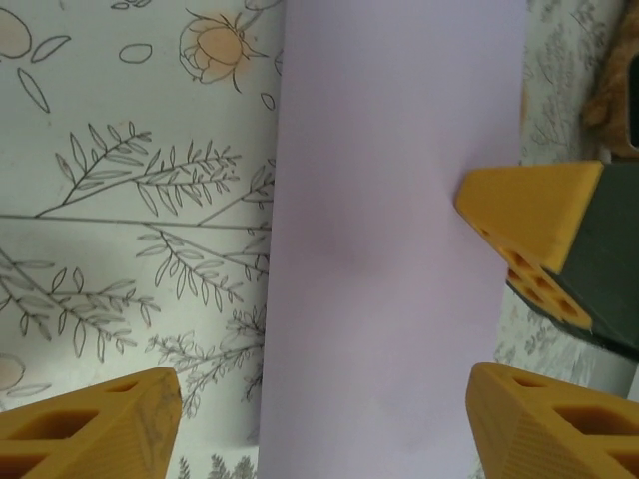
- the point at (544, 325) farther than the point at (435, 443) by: 0.21m
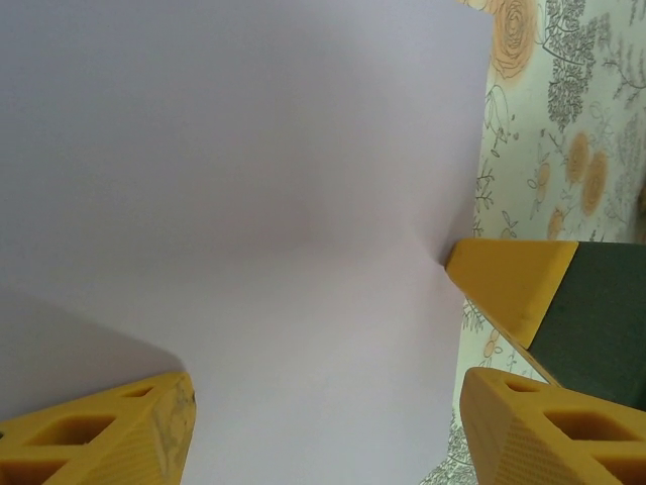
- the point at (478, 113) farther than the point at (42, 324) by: 0.08m
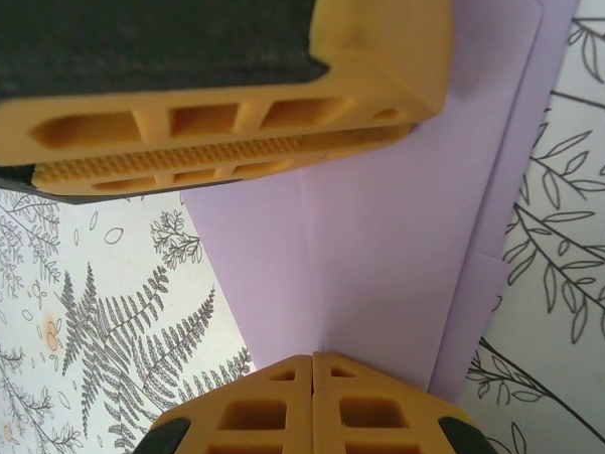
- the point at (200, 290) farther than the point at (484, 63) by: 0.05m
